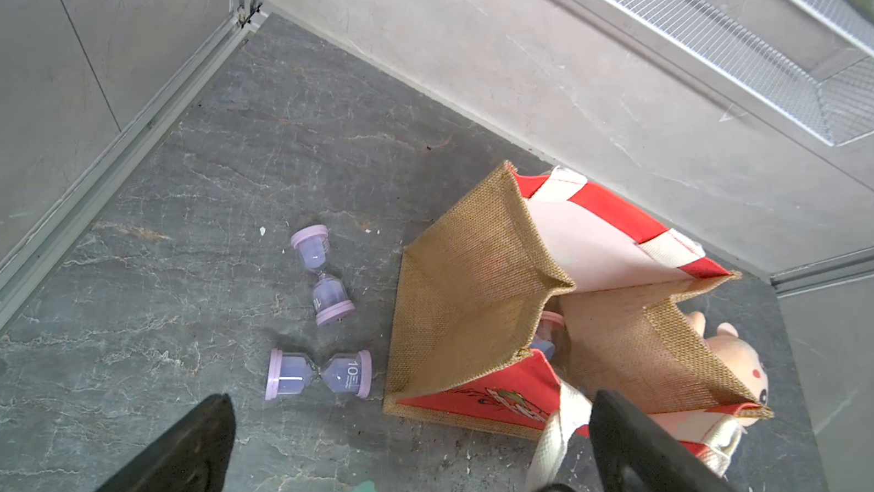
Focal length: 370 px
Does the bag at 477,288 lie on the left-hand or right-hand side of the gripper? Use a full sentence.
The side of the gripper that the bag at 477,288 is on is the right.
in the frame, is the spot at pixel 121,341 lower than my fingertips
No.
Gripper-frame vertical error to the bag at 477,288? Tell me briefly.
Go 13.4 cm down.
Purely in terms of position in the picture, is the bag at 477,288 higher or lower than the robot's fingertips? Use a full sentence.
The bag at 477,288 is higher in the picture.
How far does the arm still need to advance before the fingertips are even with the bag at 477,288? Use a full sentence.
In the gripper's forward direction, the gap from the tips to the bag at 477,288 measures 22.1 cm.
